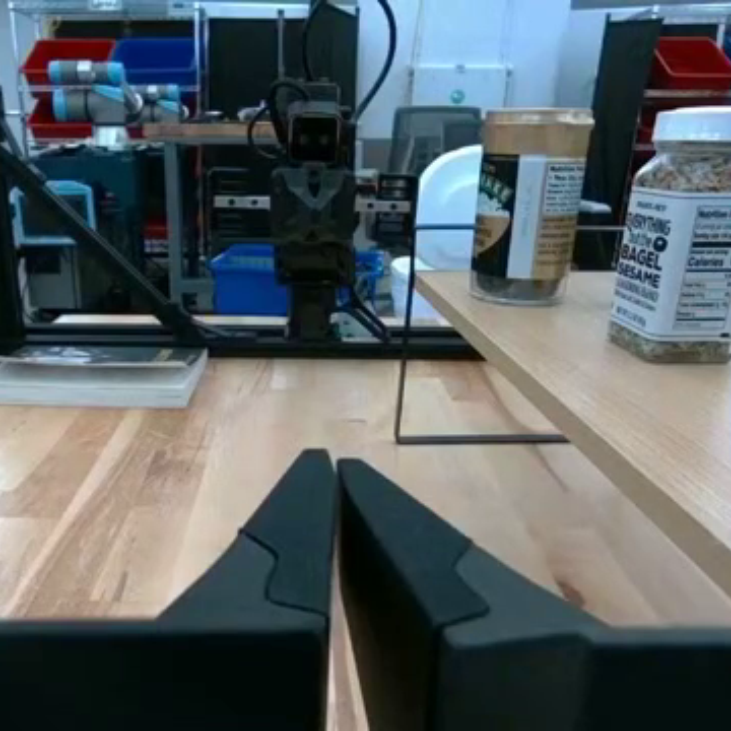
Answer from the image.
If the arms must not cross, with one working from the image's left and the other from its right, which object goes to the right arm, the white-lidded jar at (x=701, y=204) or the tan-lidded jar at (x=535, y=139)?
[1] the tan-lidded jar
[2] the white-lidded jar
[2] the white-lidded jar

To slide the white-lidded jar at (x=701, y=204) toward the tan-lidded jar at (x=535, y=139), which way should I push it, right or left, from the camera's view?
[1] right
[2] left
[2] left

